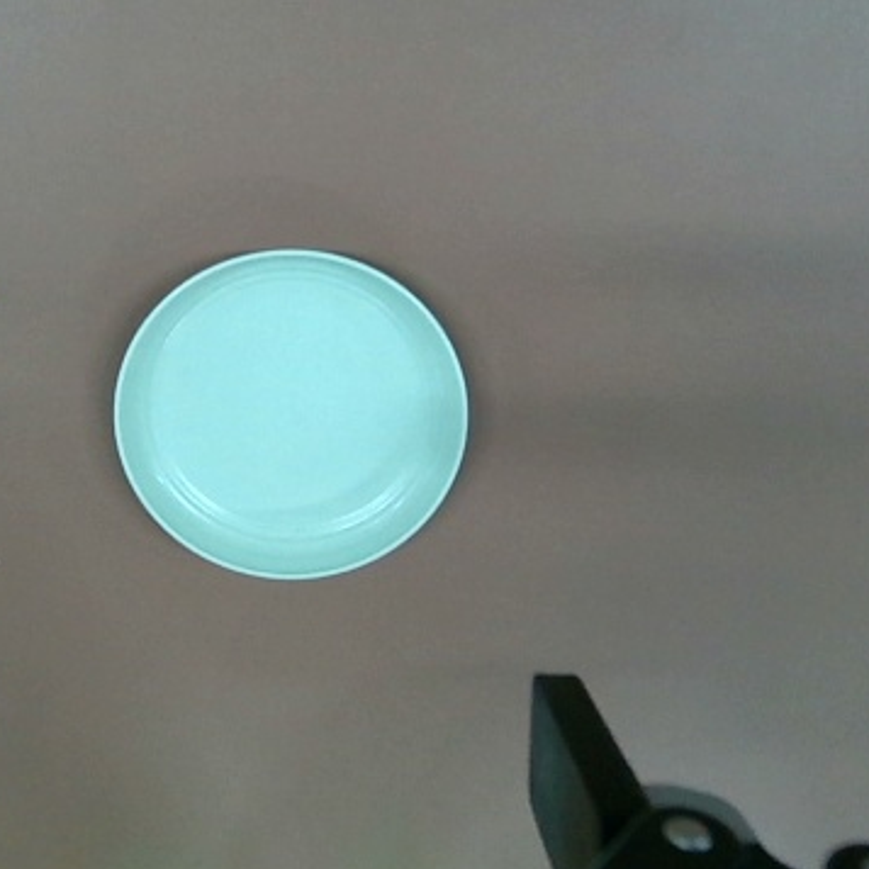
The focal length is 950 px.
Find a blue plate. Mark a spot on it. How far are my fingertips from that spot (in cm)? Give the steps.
Where the fingertips would meet: at (262, 694), depth ~ 16.4 cm
Blue plate: at (288, 402), depth ~ 54.6 cm
Ahead = object depth - fingertip depth = 54.6 - 16.4 = 38.2 cm
Right of the fingertips ~ -1.0 cm
Down from the fingertips ~ -3.0 cm
Distance = sqrt(ahead**2 + right**2 + down**2) = sqrt(38.2**2 + (-1.0)**2 + (-3.0)**2) = 38.3 cm
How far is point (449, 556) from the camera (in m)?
0.58
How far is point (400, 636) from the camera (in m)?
0.60
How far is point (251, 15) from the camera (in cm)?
48.7
